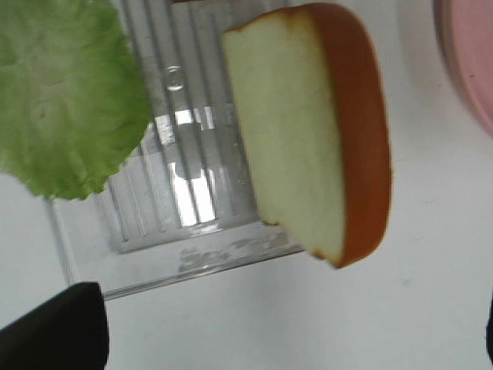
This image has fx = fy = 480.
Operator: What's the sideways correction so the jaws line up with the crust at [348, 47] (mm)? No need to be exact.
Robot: 18 to the right
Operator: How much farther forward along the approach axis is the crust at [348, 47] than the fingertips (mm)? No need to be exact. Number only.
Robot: 64
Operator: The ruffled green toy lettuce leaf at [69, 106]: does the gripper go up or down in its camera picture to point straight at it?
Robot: up
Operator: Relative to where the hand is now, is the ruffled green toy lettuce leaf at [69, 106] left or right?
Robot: left
